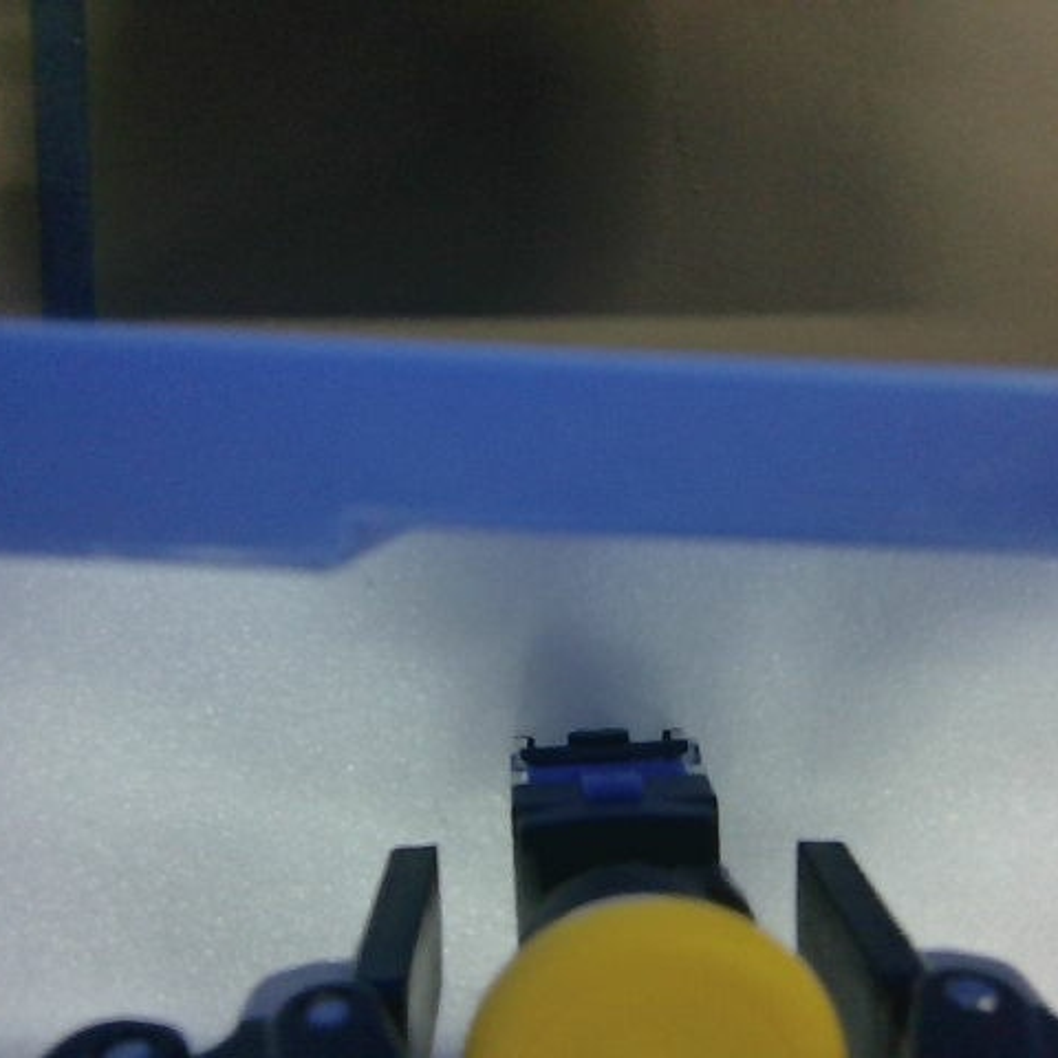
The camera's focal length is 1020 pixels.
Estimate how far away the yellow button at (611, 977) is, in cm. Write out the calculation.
Physical size ≈ 3.2 cm
Opposite edges: (499, 977), (814, 977)
Apparent size = 814 − 499 = 315 px
Depth = focal length × physical size ÷ apparent size = 1020 × 3.2 ÷ 315 = 10.4 cm
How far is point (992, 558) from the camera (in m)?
0.181
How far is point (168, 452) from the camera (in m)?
0.064
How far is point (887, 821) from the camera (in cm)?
18.3
